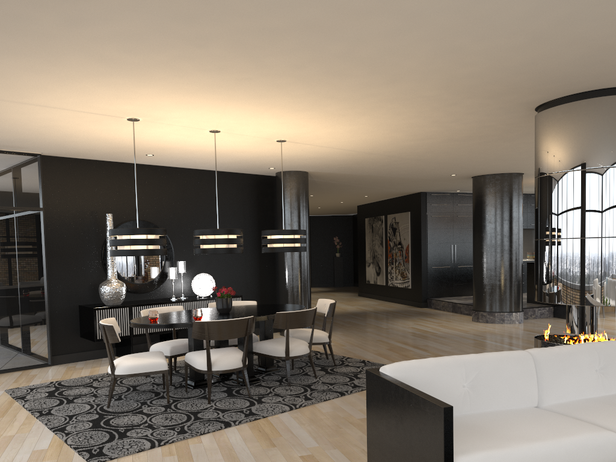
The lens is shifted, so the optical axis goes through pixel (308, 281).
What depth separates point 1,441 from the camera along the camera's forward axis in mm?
4152

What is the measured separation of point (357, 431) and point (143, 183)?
5.17m

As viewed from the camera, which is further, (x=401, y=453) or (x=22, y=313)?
(x=22, y=313)

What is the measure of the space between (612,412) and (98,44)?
12.1 feet

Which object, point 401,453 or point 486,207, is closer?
point 401,453

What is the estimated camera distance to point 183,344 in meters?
5.85

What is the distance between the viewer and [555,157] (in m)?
4.78

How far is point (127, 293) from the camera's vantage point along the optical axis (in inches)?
299

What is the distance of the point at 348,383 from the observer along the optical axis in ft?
18.4

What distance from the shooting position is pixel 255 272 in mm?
9033

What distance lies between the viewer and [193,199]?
823cm

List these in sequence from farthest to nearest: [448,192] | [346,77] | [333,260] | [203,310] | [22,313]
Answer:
[333,260] > [448,192] > [22,313] > [203,310] > [346,77]

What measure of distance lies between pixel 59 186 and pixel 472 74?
5386 millimetres

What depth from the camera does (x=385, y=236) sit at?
46.7ft

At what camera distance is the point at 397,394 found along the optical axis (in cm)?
268

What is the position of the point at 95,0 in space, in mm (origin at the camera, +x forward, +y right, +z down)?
(2721, -1090, -1440)

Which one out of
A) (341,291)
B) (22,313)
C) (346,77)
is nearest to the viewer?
(346,77)

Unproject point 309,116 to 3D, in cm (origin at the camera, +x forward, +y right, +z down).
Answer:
(517, 1, -161)

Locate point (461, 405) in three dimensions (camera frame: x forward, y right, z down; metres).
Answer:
(2.99, 0.87, 0.69)

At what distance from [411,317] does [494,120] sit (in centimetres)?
595

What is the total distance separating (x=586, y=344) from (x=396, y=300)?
34.3 feet

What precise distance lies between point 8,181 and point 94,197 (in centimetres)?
105
